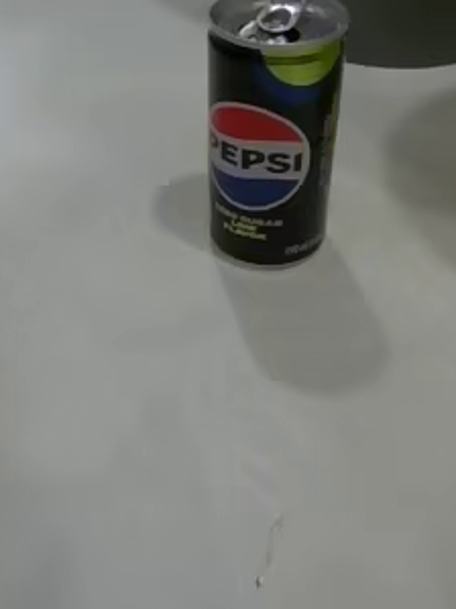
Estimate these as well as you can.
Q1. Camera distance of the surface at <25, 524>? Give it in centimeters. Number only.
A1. 24.7

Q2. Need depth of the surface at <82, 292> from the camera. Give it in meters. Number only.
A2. 0.328

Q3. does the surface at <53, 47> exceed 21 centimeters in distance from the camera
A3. yes

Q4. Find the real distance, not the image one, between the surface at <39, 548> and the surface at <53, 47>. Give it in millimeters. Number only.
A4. 351

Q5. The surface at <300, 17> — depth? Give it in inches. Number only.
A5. 11.5

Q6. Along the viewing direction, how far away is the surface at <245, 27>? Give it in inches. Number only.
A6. 11.3

